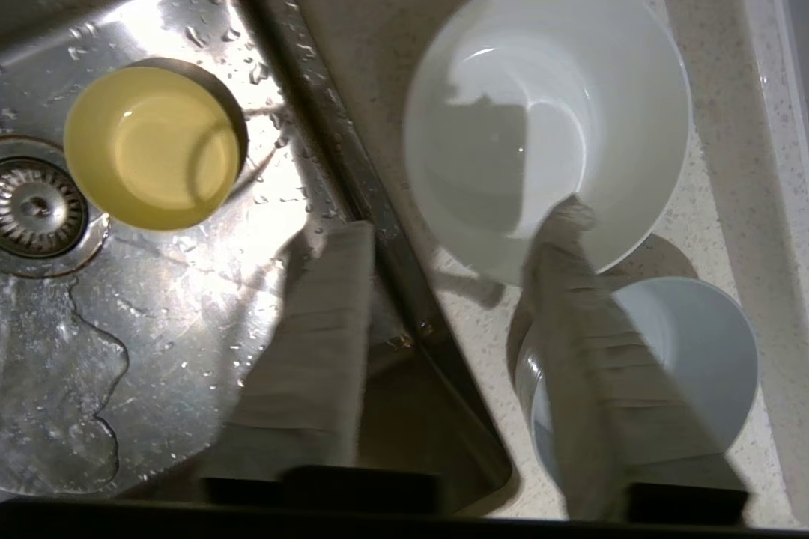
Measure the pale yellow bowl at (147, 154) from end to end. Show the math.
Physical size ≈ 14.0 cm
Endpoints: (111, 215), (200, 67)
Apparent size = sqrt((200 - 111)^2 + (215 - 67)^2) = 173 px
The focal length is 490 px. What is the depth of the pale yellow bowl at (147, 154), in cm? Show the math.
Distance from the camera = focal length * physical size / apparent size = 490 * 14.0 / 173 = 39.7 cm
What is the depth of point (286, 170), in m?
0.43
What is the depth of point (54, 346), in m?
0.43
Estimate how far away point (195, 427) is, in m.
0.47
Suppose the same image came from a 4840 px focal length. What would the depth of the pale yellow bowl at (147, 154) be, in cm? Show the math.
Distance from the camera = focal length * physical size / apparent size = 4840 * 14.0 / 173 = 391.7 cm
